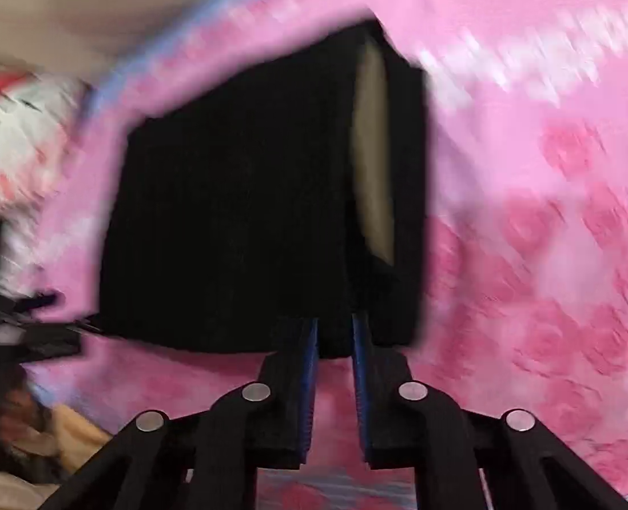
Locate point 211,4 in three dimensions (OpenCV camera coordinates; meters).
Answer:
(-0.214, -0.495, 0.551)

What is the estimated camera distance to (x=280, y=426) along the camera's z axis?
0.074 m

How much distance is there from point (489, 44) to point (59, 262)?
2.579ft

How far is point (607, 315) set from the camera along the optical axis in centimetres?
12.2

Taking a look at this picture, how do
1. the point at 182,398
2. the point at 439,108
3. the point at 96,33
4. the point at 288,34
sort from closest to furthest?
the point at 439,108 < the point at 182,398 < the point at 288,34 < the point at 96,33

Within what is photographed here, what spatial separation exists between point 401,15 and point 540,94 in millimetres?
157

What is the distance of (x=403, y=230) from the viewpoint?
0.184 meters

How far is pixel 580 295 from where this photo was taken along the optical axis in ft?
0.435

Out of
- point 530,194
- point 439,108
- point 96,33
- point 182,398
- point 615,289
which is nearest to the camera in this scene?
point 615,289

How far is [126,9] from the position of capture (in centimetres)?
52.2

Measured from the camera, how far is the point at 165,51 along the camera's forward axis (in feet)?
1.973

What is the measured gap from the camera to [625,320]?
0.377 feet

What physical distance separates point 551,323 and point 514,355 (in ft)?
0.078

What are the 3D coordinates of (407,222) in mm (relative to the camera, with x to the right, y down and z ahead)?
(51, -17, 186)

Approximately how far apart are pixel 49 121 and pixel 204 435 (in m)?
1.043

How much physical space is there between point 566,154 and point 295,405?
0.607ft

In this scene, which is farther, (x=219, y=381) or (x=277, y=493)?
(x=219, y=381)

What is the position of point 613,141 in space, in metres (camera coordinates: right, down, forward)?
(0.167, -0.061, 0.135)

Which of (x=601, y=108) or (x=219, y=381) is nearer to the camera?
(x=601, y=108)

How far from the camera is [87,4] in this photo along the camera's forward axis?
0.460m

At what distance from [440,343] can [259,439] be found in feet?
0.409

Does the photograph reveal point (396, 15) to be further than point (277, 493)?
Yes

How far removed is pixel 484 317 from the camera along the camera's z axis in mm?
159
